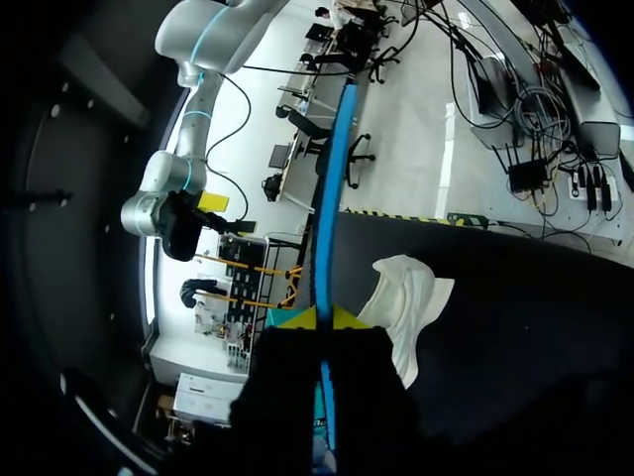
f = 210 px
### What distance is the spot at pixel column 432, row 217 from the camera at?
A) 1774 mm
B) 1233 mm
B

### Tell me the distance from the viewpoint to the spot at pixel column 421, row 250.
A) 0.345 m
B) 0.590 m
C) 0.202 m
A

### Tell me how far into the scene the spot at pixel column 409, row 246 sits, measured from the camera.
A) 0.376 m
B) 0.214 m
A

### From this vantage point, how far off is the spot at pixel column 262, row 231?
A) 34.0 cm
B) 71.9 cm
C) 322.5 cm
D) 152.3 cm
C

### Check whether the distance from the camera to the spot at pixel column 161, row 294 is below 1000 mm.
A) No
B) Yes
A

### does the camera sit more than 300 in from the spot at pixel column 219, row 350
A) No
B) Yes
A

